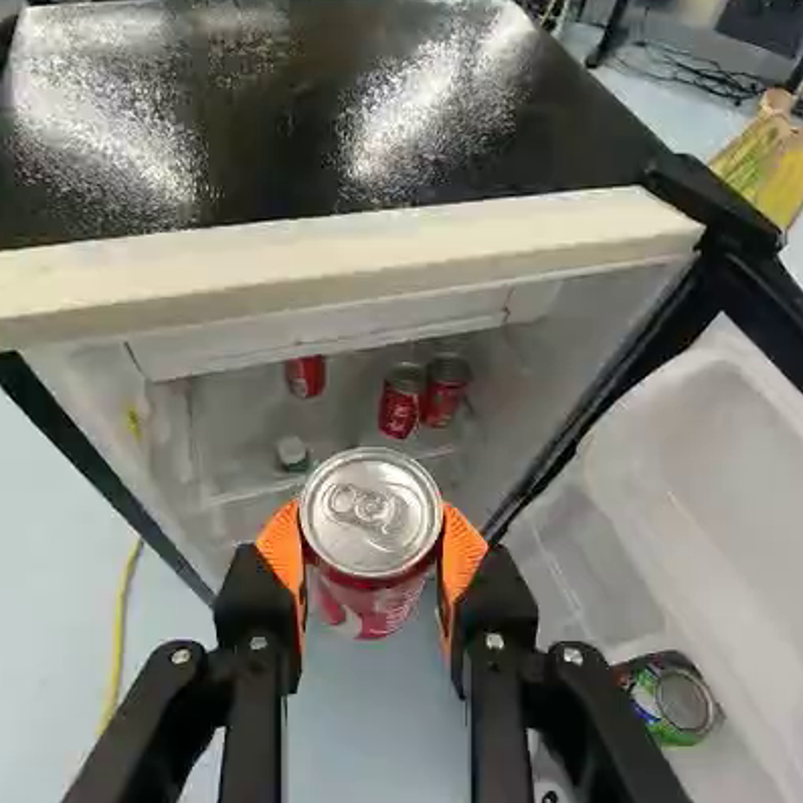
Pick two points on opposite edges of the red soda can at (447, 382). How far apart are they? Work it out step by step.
Actual span ≈ 10.1 cm
Endpoints: (442, 426), (451, 354)
Span in pixels = √((451 - 442)² + (426 - 354)²) = 73 px
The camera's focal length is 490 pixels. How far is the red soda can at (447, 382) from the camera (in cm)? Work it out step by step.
Distance = focal length · actual span / span in pixels = 490 · 10.1 / 73 = 67.8 cm
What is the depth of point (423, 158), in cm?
33.1
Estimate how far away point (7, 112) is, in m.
0.322
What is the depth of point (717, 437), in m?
0.338
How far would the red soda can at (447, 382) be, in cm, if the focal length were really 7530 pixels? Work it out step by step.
Distance = focal length · actual span / span in pixels = 7530 · 10.1 / 73 = 1041.8 cm
